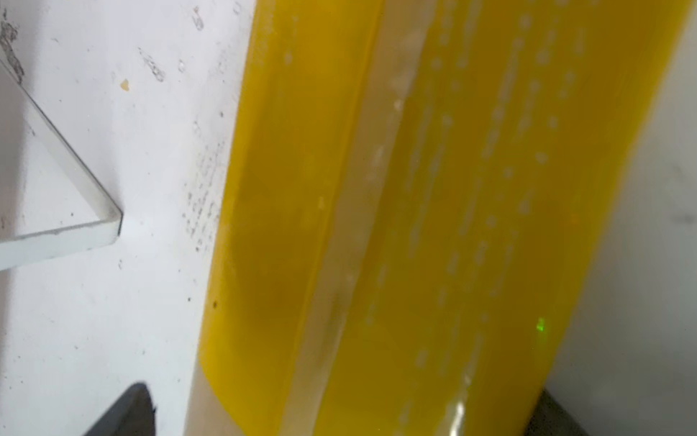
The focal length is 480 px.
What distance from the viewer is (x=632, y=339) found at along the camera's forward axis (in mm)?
90

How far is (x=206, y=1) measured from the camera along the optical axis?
5.85 inches

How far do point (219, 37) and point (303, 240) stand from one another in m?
0.081

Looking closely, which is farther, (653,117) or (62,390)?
(62,390)

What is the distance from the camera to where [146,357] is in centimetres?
20.9

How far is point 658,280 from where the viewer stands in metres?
0.086

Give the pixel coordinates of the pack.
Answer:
(457, 80)

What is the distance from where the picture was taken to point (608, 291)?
91 millimetres

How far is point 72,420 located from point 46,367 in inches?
1.49

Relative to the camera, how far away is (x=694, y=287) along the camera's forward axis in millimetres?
83

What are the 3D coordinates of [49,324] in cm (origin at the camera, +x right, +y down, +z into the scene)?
(-16.6, 5.3, 27.7)

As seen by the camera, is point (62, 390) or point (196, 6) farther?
point (62, 390)

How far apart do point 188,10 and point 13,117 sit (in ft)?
0.627

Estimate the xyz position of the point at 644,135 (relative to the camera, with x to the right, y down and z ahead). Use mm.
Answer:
(50, -13, 82)

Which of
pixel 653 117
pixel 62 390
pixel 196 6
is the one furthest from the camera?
pixel 62 390

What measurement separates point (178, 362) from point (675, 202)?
169mm

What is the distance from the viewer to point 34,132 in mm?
256

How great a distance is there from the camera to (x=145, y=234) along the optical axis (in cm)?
19.5
